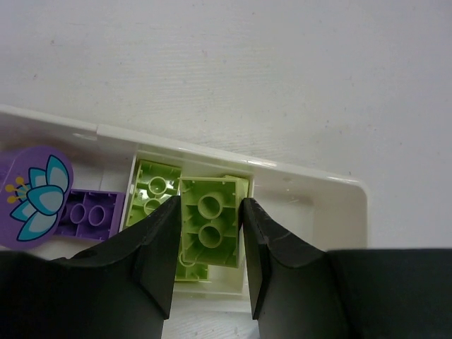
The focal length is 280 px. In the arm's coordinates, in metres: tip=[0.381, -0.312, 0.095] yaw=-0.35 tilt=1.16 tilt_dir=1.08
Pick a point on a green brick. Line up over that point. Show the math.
Green brick: at (210, 199)
Going straight down, the gripper lands at: (216, 203)
Error right in the picture: about -0.005 m
Error up in the picture: about 0.001 m
Picture right, in the arm's axes = (cos(yaw), sin(yaw)) = (cos(-0.35), sin(-0.35)) = (0.939, -0.343)
Picture up, in the arm's axes = (-sin(yaw), cos(yaw)) = (0.343, 0.939)
Move = error right * picture right + error up * picture up = -0.005 * (0.939, -0.343) + 0.001 * (0.343, 0.939) = (-0.004, 0.003) m
New position = tip + move = (0.381, -0.312) + (-0.004, 0.003) = (0.377, -0.309) m
Length of the move = sqrt((-0.004)^2 + 0.003^2) = 0.005 m
Lined up already (within 0.02 m)? 0.005 < 0.02, so yes
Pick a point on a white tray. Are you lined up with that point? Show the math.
White tray: at (319, 205)
Going straight down, the gripper lands at: (216, 203)
Error right in the picture: about 0.119 m
Error up in the picture: about 0.013 m
Picture right, in the arm's axes = (cos(yaw), sin(yaw)) = (cos(-0.35), sin(-0.35)) = (0.939, -0.343)
Picture up, in the arm's axes = (-sin(yaw), cos(yaw)) = (0.343, 0.939)
Move = error right * picture right + error up * picture up = 0.119 * (0.939, -0.343) + 0.013 * (0.343, 0.939) = (0.116, -0.029) m
New position = tip + move = (0.381, -0.312) + (0.116, -0.029) = (0.497, -0.341) m
Length of the move = sqrt(0.116^2 + (-0.029)^2) = 0.120 m
Lined up (within 0.02 m)? 0.120 >= 0.02, so no
